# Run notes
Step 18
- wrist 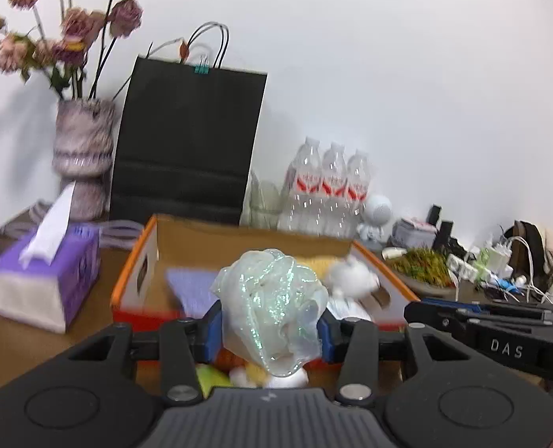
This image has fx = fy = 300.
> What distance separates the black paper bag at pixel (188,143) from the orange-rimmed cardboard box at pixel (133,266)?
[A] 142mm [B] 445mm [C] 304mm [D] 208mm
[C]
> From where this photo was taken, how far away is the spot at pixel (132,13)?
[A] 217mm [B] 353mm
[B]
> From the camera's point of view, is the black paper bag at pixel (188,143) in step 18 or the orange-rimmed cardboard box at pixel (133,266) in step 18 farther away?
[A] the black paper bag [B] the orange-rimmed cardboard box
[A]
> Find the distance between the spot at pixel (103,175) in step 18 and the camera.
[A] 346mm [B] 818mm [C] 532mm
[C]
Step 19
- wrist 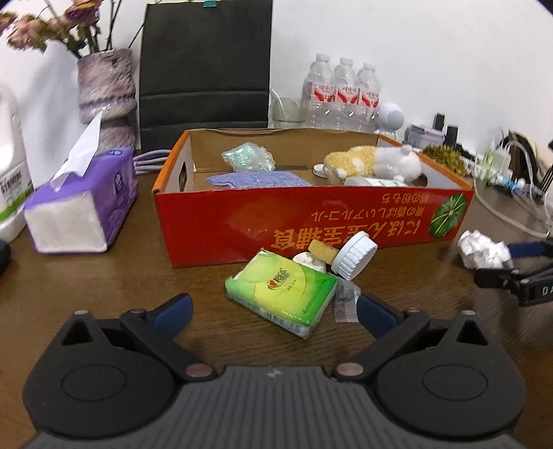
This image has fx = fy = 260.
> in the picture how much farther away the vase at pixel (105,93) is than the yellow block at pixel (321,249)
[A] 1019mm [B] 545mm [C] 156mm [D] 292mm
[C]
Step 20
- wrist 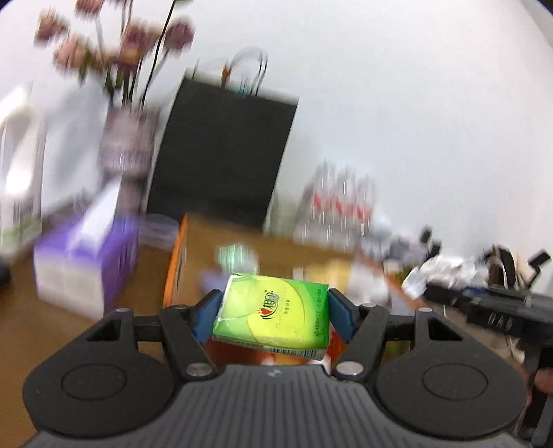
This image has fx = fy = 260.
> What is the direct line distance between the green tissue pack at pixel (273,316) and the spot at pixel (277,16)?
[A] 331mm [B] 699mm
[B]
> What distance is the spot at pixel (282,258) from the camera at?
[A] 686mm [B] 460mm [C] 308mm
[B]
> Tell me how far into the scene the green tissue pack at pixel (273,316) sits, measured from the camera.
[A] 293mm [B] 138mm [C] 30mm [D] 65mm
[B]
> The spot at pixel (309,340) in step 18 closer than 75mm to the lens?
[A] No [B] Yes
[A]
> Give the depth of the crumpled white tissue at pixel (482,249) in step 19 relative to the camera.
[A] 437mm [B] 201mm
[B]
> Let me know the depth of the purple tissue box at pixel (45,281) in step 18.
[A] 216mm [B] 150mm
[A]
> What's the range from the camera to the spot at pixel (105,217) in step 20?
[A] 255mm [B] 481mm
[A]
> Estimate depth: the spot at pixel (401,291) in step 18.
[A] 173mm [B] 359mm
[B]
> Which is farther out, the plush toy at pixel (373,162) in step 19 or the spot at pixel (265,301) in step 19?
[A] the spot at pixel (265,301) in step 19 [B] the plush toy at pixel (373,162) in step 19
[B]
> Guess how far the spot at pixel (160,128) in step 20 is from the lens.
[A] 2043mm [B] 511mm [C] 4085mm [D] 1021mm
[B]
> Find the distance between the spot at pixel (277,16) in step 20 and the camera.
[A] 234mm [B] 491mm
[B]
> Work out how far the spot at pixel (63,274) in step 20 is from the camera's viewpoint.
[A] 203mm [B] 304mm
[A]
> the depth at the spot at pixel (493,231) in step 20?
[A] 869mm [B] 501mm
[A]
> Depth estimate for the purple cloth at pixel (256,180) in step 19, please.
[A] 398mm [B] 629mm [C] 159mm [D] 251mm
[D]
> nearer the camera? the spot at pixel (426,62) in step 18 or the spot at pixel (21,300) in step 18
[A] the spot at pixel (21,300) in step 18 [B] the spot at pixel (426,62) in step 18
[A]
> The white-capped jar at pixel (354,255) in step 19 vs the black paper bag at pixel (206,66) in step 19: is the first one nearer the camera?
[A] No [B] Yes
[B]
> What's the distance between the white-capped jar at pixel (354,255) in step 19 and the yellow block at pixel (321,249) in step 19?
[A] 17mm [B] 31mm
[B]
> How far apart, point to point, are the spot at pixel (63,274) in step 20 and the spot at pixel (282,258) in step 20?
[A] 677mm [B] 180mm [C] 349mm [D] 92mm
[C]
